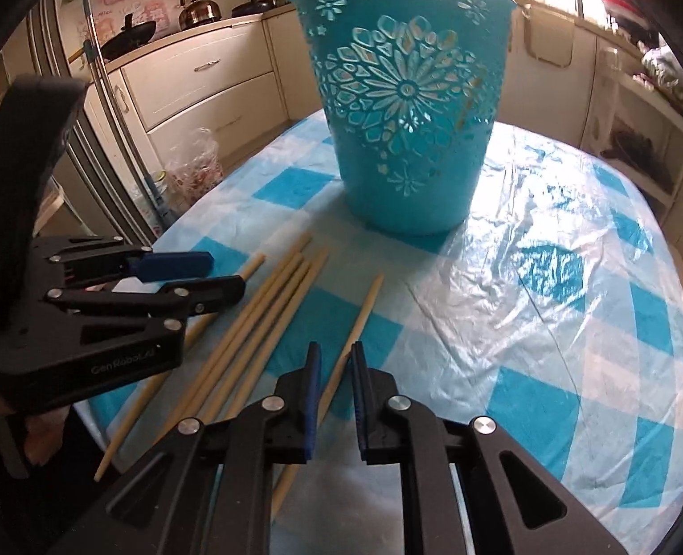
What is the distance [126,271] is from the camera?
0.401 feet

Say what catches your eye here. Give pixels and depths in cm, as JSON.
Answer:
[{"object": "chopsticks", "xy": [265, 316], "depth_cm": 14.6}, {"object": "basket", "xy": [404, 111], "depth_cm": 10.8}, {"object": "table", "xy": [559, 298], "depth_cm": 12.9}]

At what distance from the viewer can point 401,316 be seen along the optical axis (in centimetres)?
13.9

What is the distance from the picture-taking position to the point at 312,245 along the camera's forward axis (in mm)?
179

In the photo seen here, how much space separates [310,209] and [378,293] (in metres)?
0.093

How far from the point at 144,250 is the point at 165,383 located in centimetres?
7.8

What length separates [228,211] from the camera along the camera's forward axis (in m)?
0.216

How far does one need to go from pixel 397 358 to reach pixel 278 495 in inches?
3.28

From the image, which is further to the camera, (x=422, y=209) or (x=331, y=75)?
(x=422, y=209)

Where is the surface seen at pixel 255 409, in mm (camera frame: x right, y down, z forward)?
(-25, 39, 71)

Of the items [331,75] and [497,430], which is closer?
[497,430]

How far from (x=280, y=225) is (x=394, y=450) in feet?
0.555

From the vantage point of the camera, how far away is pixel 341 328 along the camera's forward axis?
0.453 ft

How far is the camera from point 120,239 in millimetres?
126

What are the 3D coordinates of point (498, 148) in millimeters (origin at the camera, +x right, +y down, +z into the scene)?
(180, -148, 251)

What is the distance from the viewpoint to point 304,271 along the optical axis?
0.164 m

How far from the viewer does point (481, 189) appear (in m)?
0.203

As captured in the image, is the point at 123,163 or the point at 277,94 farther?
the point at 277,94
